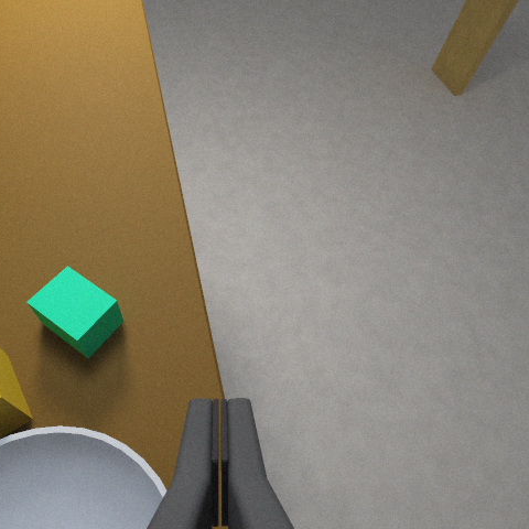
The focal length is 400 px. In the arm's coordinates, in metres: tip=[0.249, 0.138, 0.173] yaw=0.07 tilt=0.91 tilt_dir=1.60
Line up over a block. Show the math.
Block: at (77, 311)
Spot straight below the gripper: (209, 471)
Offset right in the image: about -0.081 m
Offset up in the image: about 0.083 m
Image right, in the arm's axes = (cos(yaw), sin(yaw)) = (cos(0.07), sin(0.07)) = (0.998, 0.070)
Image up, in the arm's axes = (-sin(yaw), cos(yaw)) = (-0.070, 0.998)
Move = offset right * image right + offset up * image up = -0.081 * (0.998, 0.070) + 0.083 * (-0.070, 0.998) = (-0.087, 0.077) m
New position = tip + move = (0.249, 0.138) + (-0.087, 0.077) = (0.162, 0.215) m
Distance to move = sqrt((-0.087)^2 + 0.077^2) = 0.116 m
Lined up already (within 0.02 m)? 0.116 >= 0.02, so no
